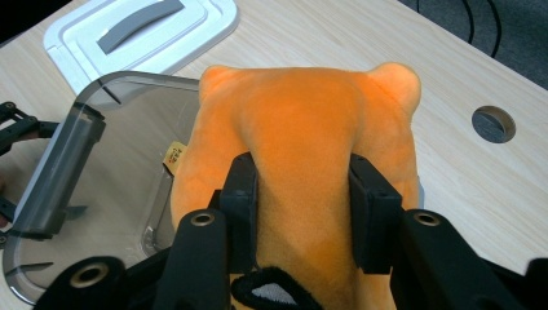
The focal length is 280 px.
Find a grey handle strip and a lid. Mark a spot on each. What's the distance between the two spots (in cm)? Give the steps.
Grey handle strip: pixel (144, 16), depth ≈ 37.7 cm
Lid: pixel (145, 35), depth ≈ 37.8 cm
Difference across the image ≈ 2.6 cm
Depth difference = 37.8 − 37.7 = 0.1 cm
Straight-line distance = √(difference across the image² + depth difference²) = √(2.6² + 0.1²) = 2.6 cm
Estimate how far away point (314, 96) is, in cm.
9.6
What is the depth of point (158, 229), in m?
0.30
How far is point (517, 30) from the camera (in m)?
1.15
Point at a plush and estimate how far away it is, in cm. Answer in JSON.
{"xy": [303, 116], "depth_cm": 9.1}
